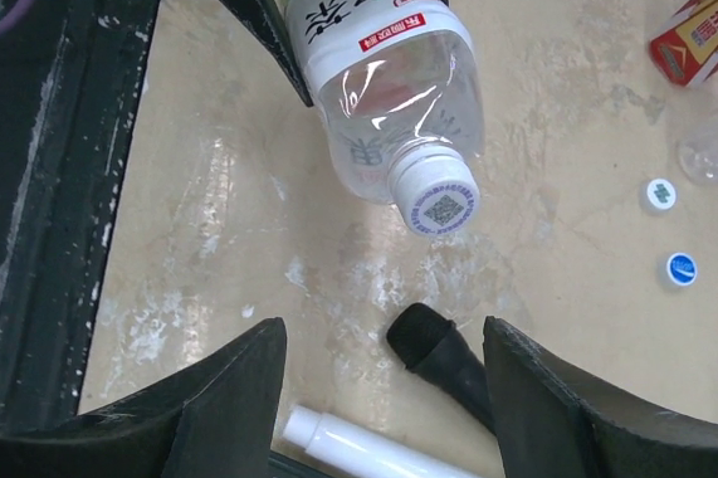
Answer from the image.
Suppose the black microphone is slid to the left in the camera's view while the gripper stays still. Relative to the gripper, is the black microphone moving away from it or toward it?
toward it
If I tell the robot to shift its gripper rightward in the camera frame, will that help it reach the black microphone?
yes
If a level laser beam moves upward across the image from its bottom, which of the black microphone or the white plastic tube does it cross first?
the white plastic tube
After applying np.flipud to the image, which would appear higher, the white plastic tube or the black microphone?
the white plastic tube
